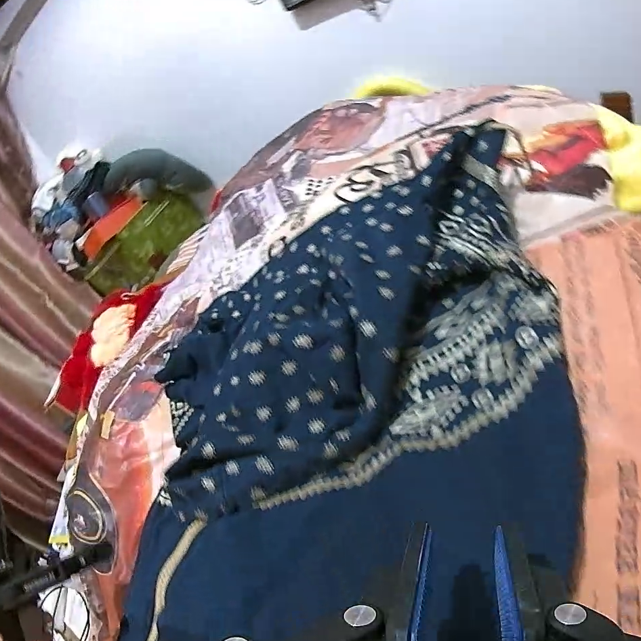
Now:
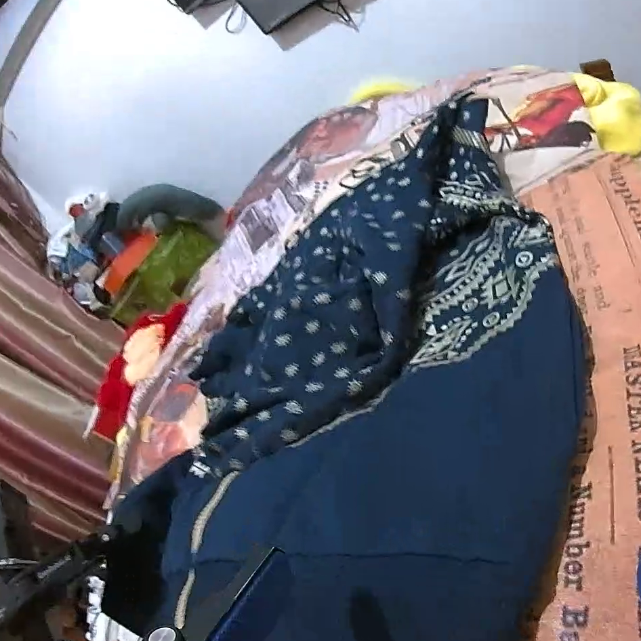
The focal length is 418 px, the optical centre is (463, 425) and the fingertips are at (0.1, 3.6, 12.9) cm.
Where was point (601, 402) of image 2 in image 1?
[591, 534]
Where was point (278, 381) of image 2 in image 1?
[248, 423]
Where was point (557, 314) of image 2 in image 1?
[556, 414]
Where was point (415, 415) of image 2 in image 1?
[395, 504]
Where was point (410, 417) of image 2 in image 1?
[389, 505]
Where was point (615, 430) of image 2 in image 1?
[602, 571]
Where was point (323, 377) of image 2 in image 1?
[297, 429]
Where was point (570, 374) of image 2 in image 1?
[563, 491]
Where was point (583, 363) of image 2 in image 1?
[577, 478]
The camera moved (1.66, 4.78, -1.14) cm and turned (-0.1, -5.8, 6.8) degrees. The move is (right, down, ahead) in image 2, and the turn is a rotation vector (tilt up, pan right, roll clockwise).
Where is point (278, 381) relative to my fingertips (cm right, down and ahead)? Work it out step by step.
Same point in image 1: (248, 423)
Lens distortion: too large to triangulate
Depth: about 28.6 cm
Right of the camera: about -13.7 cm
Down from the camera: about -3.3 cm
Offset = (right, down, depth) - fingertips = (-13.7, -3.3, 28.6) - (0.1, 3.6, 12.9) = (-13.8, -6.9, 15.7) cm
Between the fingers? no
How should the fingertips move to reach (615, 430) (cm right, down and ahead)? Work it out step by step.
Same point in image 1: (602, 571)
Lens distortion: too large to triangulate
Depth: about 15.6 cm
Right of the camera: about 6.0 cm
Down from the camera: about 0.2 cm
Offset = (right, down, depth) - fingertips = (6.0, 0.2, 15.6) - (0.1, 3.6, 12.9) = (5.9, -3.4, 2.7) cm
Between the fingers? no
